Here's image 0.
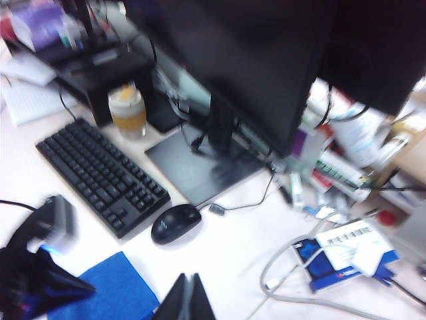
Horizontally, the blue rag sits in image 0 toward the left.
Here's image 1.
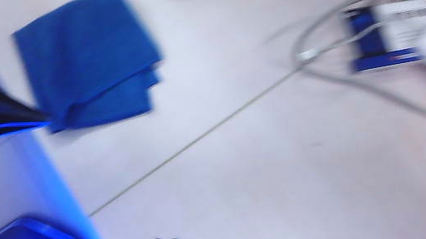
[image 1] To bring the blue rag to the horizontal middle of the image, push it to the right.
